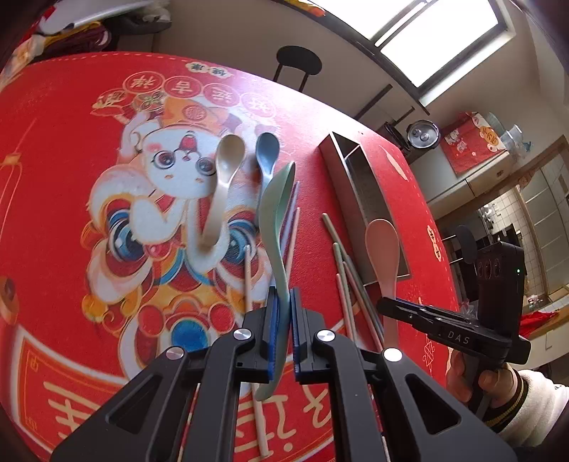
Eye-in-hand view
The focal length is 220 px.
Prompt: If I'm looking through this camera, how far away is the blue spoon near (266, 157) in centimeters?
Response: about 28.4 cm

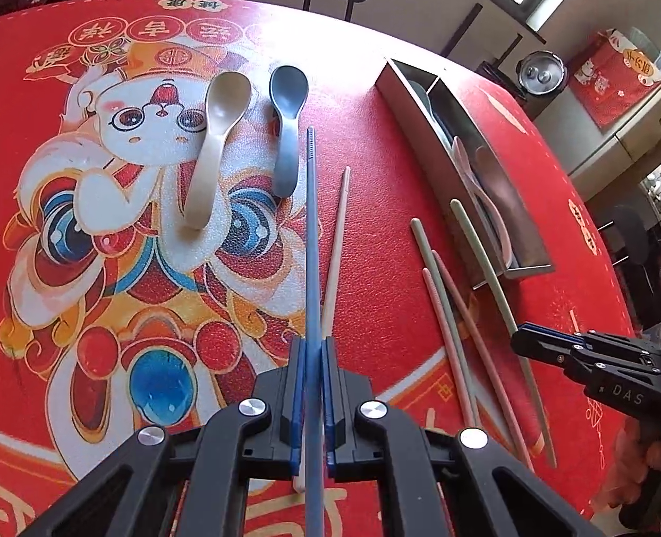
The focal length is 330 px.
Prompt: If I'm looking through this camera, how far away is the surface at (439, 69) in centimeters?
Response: about 48.2 cm

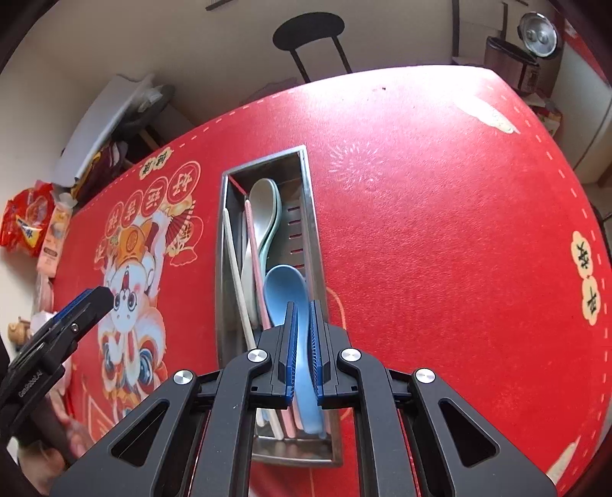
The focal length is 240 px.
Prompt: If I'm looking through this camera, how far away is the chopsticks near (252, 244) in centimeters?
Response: about 21.9 cm

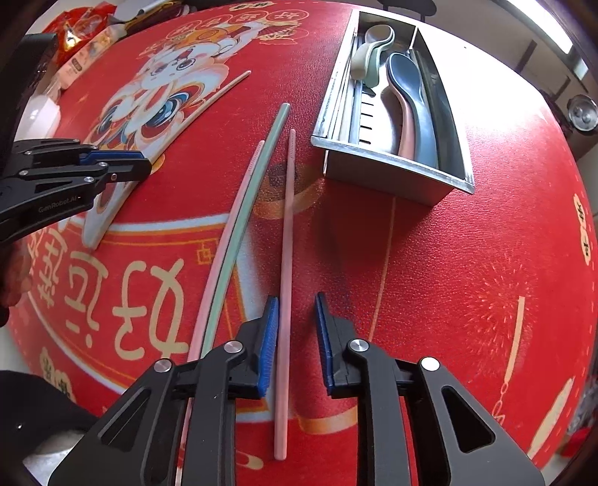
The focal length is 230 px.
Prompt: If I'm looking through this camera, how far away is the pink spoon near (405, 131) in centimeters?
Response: about 13.4 cm

